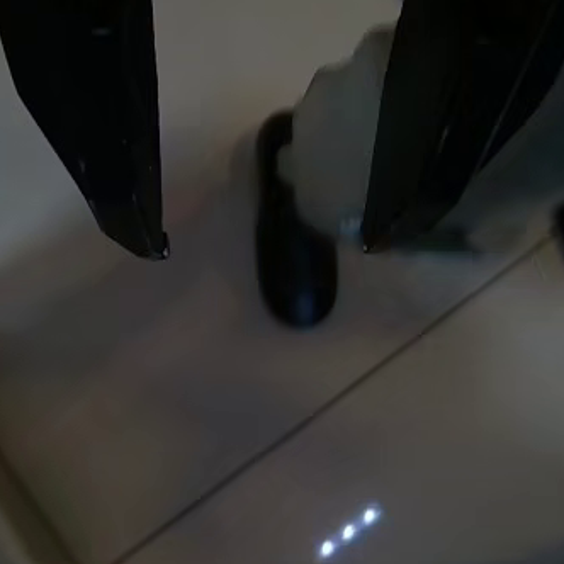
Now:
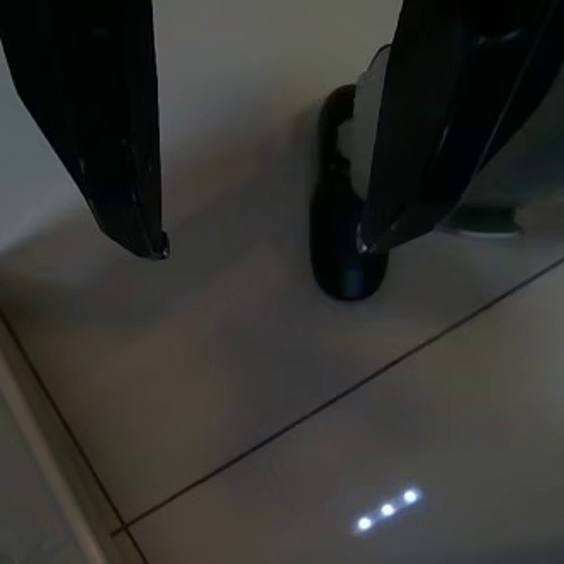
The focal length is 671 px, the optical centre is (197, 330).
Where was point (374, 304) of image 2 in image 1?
[325, 330]
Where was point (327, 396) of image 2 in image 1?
[287, 426]
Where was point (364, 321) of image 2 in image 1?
[318, 346]
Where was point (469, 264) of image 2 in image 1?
[416, 280]
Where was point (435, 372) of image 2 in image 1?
[393, 392]
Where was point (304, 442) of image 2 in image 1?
[269, 475]
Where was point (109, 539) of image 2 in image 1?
out of view
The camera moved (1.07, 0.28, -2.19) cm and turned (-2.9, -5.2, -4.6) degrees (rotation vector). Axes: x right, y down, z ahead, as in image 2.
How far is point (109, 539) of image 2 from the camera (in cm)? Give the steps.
In image 1: out of view, so can't triangulate
Depth ≈ 65.2 cm
